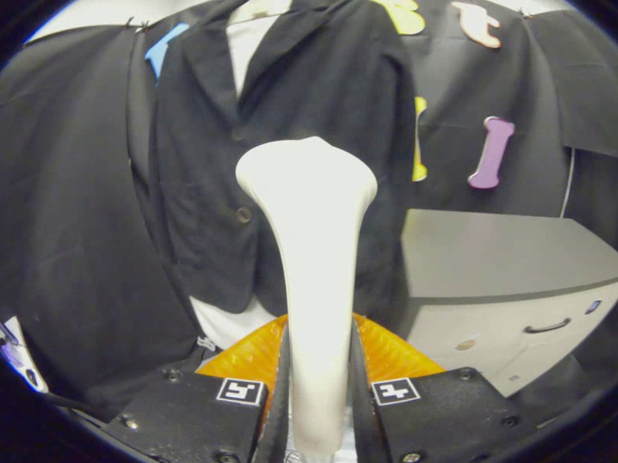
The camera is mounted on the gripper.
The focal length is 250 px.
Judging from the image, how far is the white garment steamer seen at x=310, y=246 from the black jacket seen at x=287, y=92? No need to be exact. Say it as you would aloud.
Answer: twenty-six centimetres
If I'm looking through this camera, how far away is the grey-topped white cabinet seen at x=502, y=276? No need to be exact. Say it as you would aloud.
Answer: twenty-five centimetres
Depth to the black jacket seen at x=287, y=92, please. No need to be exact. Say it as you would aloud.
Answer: twenty-eight centimetres
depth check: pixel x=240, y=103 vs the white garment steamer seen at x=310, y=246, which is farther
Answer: pixel x=240, y=103
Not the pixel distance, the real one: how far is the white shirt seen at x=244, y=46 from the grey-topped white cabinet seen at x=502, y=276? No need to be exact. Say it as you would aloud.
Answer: fifty-three centimetres
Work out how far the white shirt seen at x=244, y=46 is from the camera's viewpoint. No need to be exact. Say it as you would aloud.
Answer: twenty-five centimetres
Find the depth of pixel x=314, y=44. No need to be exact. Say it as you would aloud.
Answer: twenty-four centimetres
